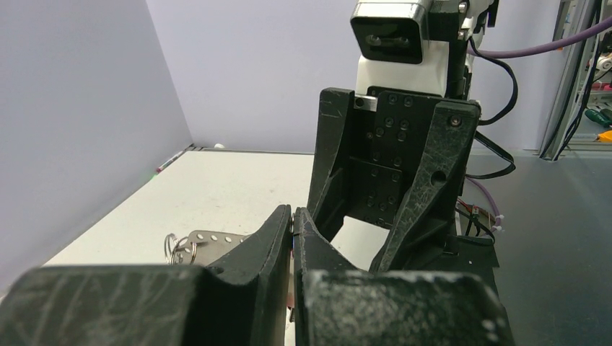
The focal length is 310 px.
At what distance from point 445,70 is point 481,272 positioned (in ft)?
1.335

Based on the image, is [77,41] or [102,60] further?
[102,60]

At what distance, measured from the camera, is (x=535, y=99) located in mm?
700

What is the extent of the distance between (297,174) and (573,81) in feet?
2.057

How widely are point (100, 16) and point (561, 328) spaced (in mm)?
1077

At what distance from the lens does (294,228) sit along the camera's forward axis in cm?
12.4

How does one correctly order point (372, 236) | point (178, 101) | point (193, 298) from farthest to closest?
point (178, 101)
point (372, 236)
point (193, 298)

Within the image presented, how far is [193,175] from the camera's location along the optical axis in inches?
34.62

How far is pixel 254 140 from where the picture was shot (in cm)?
101.5

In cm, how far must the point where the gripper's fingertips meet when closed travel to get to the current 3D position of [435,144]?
9.0

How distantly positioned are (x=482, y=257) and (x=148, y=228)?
664 millimetres

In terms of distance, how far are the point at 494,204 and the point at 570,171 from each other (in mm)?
226

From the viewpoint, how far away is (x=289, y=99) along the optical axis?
898 millimetres

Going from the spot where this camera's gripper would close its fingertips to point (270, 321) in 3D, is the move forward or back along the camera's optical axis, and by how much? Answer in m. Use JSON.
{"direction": "back", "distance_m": 0.075}

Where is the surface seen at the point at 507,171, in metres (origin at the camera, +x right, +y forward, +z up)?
(0.452, 0.687, 0.013)

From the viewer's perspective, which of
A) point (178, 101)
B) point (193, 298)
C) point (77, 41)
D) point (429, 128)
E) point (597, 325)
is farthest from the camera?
point (178, 101)

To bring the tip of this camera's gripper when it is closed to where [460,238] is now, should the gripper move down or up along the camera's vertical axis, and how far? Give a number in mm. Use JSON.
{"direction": "down", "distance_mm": 91}

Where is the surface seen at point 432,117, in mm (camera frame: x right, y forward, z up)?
(73, 176, 34)

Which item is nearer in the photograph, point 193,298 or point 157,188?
point 193,298

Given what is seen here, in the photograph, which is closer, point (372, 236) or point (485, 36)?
point (372, 236)

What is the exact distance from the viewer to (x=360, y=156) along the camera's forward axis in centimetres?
21.8

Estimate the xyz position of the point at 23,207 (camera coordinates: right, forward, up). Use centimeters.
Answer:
(-57.8, 63.5, -6.4)

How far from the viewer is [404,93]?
194 millimetres

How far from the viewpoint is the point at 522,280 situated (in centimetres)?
46.2

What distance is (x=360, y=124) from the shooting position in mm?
210

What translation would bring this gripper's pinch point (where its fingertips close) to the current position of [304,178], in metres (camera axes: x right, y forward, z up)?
(0.005, 0.640, 0.013)

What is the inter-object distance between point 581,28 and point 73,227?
1.159 metres
